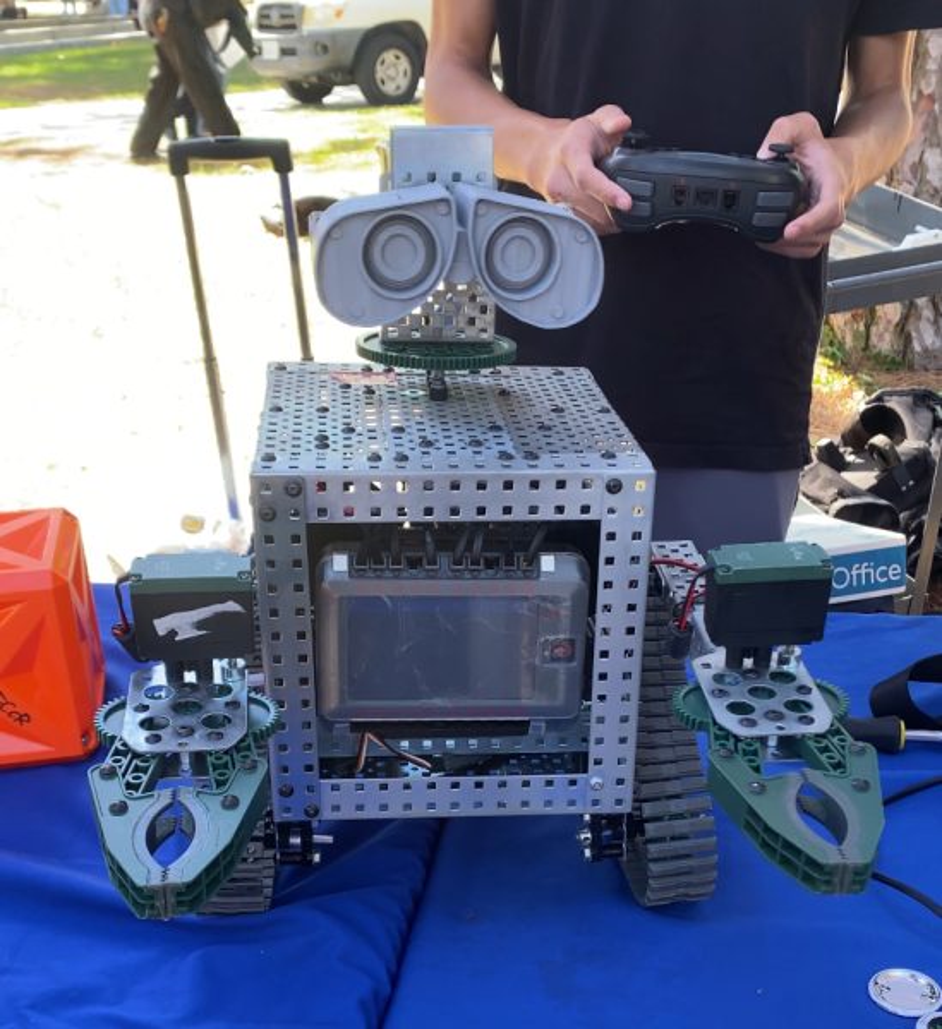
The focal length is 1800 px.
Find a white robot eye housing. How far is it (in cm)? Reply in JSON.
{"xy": [452, 244], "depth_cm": 103.3}
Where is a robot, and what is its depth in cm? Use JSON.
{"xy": [467, 602], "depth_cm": 104.1}
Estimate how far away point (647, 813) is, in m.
1.104
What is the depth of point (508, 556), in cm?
105.0
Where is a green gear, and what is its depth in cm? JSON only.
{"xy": [436, 354], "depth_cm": 109.0}
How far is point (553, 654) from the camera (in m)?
1.054
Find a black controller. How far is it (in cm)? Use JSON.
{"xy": [706, 189], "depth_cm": 112.5}
